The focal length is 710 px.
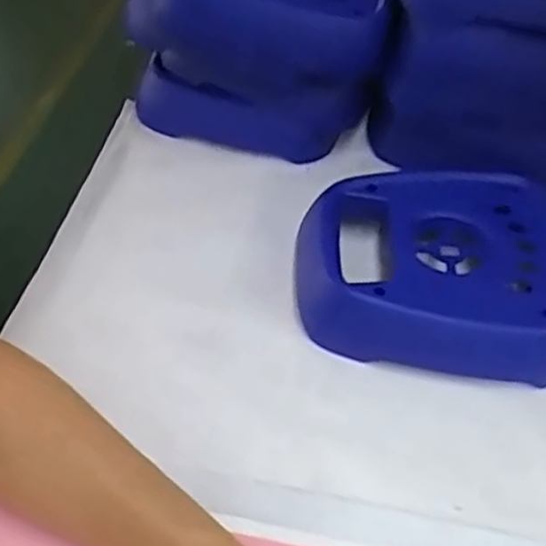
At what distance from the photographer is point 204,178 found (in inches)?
22.40

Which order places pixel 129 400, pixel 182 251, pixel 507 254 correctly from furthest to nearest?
pixel 182 251 → pixel 507 254 → pixel 129 400

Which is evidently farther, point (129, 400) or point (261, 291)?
point (261, 291)

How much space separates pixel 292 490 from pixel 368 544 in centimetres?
4.8

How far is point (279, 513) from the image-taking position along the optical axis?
372mm

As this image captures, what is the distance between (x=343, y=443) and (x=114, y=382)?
14.6 cm

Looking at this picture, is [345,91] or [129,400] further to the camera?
[345,91]

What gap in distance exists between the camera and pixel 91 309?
0.477 meters

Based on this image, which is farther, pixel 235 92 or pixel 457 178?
pixel 235 92

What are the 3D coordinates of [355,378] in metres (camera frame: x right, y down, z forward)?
(0.051, 0.065, 0.437)

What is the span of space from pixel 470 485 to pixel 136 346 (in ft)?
0.717

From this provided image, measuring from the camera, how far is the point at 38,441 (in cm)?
33.0

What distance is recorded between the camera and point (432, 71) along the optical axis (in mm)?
524

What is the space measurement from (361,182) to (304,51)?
104 mm

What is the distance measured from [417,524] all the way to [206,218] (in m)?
0.278

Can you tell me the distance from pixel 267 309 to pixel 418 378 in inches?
4.32

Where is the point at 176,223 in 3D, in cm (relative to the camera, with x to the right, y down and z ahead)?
(-7.4, -3.7, 54.3)

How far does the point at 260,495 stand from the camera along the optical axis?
38.0cm

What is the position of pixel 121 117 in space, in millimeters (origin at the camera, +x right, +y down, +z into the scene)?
(-129, -131, 604)

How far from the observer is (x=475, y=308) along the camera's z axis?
42.9cm

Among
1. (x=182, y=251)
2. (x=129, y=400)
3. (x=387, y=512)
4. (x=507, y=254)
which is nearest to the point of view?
(x=387, y=512)

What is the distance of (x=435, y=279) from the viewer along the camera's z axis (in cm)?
44.9

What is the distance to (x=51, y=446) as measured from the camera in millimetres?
330
